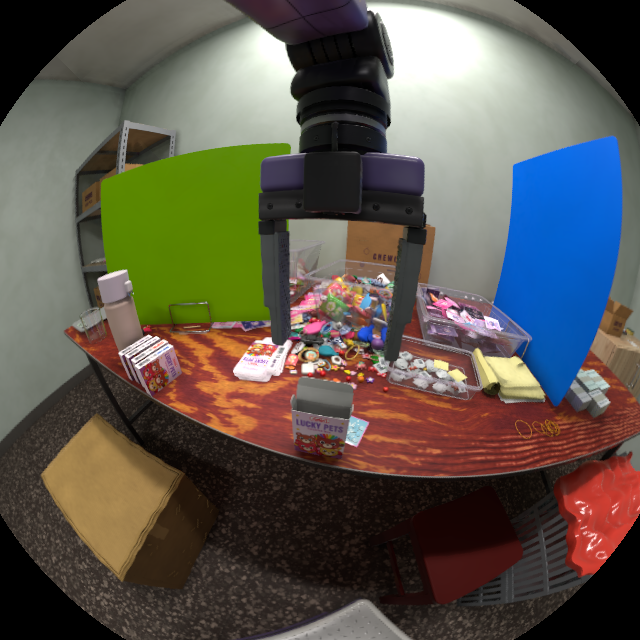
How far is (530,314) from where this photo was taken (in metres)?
0.424

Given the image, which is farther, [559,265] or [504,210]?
[504,210]

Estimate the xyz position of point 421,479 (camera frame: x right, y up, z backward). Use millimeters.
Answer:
(138, -216, -231)

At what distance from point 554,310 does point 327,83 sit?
2.003 ft

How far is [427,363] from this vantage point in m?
0.456

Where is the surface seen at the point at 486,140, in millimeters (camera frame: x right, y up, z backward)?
(744, 802, -577)

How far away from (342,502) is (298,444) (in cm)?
79.0

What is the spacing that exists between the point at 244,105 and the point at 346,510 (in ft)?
6.509

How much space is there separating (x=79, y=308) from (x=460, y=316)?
96.83 inches

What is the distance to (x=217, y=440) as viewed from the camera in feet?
3.259

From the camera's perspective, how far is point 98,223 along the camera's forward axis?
3.659ft

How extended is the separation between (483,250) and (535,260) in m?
0.457

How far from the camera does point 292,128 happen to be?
77.9 cm

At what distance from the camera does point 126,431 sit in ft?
2.889

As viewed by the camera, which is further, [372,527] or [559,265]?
[372,527]

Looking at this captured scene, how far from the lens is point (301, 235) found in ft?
3.277

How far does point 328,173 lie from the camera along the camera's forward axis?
0.341 feet

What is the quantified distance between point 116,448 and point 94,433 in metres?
0.163

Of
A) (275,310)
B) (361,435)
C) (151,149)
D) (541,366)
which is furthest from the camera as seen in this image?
(151,149)

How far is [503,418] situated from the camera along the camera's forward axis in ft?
0.964

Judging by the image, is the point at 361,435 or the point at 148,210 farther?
the point at 148,210

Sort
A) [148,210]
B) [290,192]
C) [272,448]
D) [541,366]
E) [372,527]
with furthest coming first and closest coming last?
[372,527], [148,210], [541,366], [272,448], [290,192]

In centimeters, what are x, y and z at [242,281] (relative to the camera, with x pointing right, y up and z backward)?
(-20.1, 10.0, -55.6)
